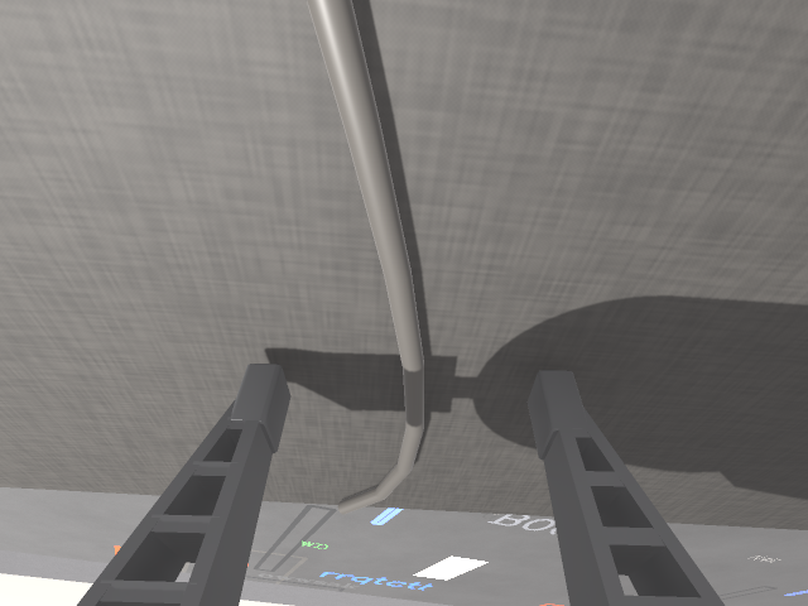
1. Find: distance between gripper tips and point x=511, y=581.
0.275 meters
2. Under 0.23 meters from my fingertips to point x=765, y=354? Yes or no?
yes
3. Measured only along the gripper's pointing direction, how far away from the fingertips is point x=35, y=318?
0.005 meters
